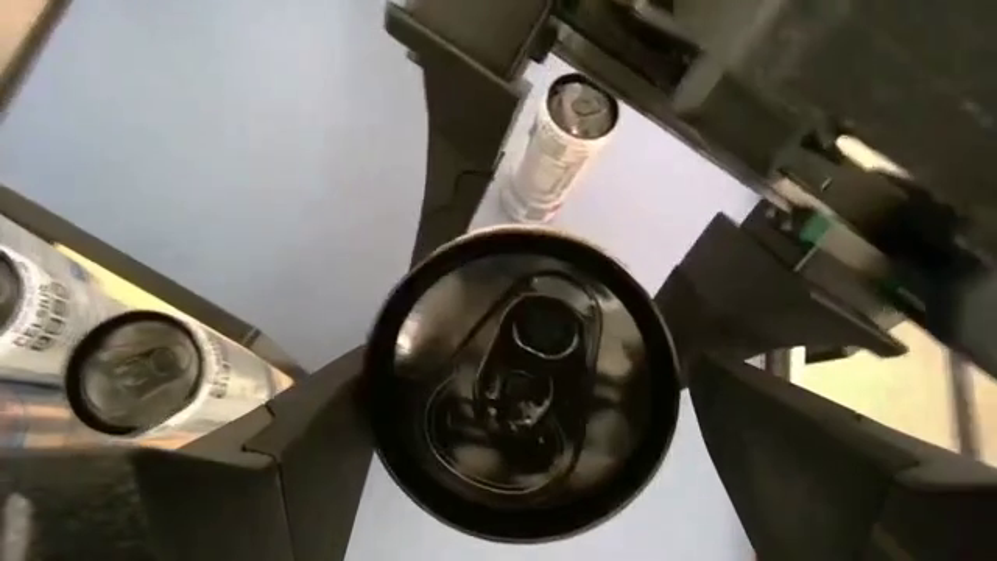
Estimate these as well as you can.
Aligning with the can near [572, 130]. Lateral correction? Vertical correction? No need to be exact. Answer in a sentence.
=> Jog 4 cm right and 3 cm up.
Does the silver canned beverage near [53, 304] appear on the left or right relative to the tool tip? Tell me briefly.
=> Left, judging by the image.
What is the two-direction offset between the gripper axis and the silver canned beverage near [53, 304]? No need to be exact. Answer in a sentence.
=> You'd move 22 cm left and 3 cm down.
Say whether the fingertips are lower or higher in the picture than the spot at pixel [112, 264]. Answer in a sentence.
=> The fingertips are lower in the picture.
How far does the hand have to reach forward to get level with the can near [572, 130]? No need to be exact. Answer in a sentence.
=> It's 28 cm.
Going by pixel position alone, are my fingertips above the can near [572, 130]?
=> No.
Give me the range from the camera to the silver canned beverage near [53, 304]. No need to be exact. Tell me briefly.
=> Maybe 23 cm.
